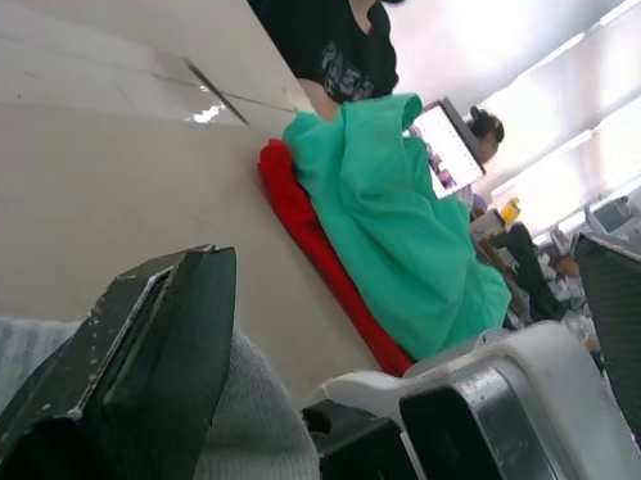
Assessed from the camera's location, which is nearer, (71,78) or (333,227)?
(71,78)

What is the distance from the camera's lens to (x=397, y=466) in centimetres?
10.6

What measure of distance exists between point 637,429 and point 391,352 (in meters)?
0.259

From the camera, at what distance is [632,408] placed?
3.17 inches

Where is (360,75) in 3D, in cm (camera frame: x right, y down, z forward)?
(8.3, -33.8, 103.0)

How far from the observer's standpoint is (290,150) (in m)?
0.373

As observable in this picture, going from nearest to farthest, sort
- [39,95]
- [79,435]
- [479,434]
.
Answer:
[79,435] → [479,434] → [39,95]

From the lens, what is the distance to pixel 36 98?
0.199m

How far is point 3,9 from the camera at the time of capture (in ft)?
0.702

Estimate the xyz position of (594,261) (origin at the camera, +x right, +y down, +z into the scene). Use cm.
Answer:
(5.1, 0.4, 9.1)

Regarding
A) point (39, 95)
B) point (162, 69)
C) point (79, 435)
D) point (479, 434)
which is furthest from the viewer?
point (162, 69)

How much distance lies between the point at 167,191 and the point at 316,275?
4.60 inches

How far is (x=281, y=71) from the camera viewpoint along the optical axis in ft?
1.851

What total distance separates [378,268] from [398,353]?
0.059 m

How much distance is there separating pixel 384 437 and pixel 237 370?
0.036 m

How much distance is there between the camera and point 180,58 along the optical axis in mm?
340

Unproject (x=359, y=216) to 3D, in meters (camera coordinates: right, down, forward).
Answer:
(0.027, -0.016, 0.347)

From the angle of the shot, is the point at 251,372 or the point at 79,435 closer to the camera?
the point at 79,435

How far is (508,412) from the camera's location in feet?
0.272

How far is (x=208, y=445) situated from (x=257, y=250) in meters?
0.187

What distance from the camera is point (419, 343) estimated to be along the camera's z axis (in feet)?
1.144

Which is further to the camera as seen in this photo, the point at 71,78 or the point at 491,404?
the point at 71,78

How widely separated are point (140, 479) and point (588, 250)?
83mm
